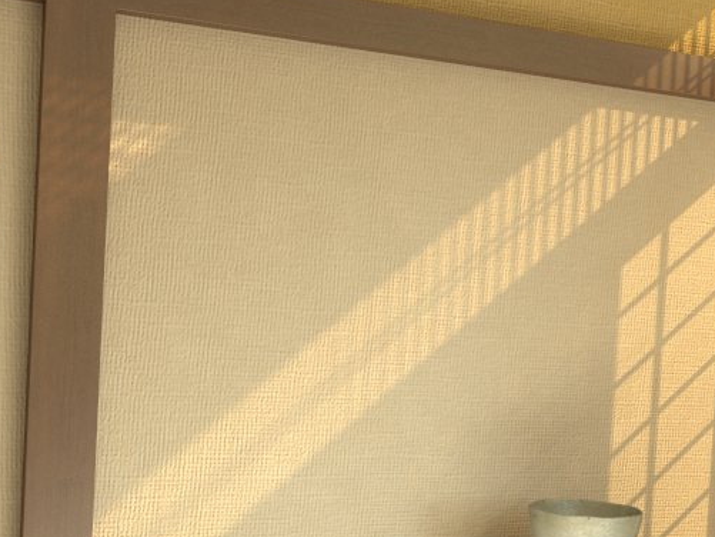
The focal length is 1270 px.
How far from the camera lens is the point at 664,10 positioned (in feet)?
14.7

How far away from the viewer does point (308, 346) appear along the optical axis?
402 cm

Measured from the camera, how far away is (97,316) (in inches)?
147

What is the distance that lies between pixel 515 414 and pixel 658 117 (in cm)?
118

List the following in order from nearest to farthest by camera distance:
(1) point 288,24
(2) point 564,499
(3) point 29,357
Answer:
(3) point 29,357 < (1) point 288,24 < (2) point 564,499

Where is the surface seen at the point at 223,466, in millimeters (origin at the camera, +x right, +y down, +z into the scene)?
(-410, 609, 3920)

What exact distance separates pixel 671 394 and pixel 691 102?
41.6 inches

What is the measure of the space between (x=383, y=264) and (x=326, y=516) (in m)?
0.83

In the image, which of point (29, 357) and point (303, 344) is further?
point (303, 344)

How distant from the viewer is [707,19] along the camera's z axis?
4532 millimetres

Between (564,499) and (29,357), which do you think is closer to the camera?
(29,357)

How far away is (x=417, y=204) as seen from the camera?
4.14m

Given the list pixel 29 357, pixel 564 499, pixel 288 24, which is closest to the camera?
pixel 29 357

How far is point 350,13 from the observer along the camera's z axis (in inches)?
157

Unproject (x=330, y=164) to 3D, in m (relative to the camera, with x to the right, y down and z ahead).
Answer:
(-0.08, -0.32, 4.05)

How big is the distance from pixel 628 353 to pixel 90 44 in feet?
6.76

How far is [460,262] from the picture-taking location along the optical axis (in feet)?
13.8

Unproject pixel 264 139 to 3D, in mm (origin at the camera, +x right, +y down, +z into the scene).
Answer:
(-281, -394, 3975)

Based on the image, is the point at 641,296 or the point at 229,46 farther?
the point at 641,296

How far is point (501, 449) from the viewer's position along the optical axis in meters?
4.24

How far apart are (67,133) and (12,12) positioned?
37 centimetres

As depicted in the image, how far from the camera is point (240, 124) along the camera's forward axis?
3.95 metres

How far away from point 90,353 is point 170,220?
0.47 m
